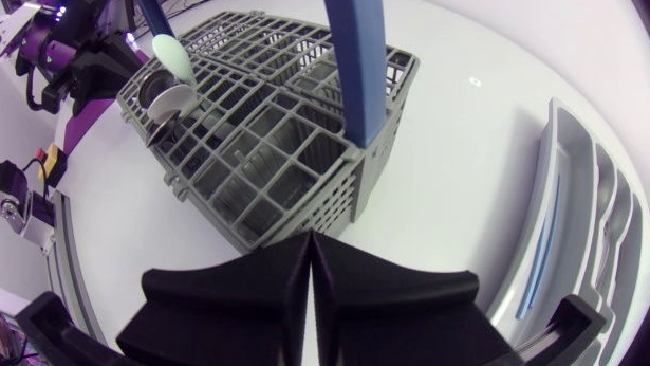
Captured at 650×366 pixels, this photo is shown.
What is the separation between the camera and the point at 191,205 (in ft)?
0.76

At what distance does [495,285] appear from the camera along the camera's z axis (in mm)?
166

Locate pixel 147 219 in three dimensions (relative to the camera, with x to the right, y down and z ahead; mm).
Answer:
(-210, 46, 227)

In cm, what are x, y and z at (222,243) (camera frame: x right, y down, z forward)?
(-9.7, 5.9, 20.9)

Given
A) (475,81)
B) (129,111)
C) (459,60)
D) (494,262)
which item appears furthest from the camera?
(459,60)

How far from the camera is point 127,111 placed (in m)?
0.14

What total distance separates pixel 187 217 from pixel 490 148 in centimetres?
34.9

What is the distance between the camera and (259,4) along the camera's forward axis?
0.48 m

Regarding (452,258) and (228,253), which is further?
(228,253)

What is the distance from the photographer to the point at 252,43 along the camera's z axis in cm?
15.9

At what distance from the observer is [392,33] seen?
352 millimetres

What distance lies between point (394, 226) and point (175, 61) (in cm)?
21.4

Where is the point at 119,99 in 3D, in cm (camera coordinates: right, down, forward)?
(-17.9, -7.1, 14.4)

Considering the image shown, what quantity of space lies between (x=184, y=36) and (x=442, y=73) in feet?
1.09

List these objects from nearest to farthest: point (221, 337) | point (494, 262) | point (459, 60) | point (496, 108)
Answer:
point (221, 337)
point (494, 262)
point (496, 108)
point (459, 60)

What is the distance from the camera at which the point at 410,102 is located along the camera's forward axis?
0.27 m

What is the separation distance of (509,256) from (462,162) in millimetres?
112

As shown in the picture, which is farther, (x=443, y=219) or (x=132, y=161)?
(x=132, y=161)

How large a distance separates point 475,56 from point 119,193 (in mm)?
604

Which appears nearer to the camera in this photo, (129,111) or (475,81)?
(129,111)

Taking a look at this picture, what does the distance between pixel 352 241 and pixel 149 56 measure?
0.66m

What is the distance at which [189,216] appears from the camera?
22.5 centimetres

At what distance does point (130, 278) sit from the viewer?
19.3 centimetres
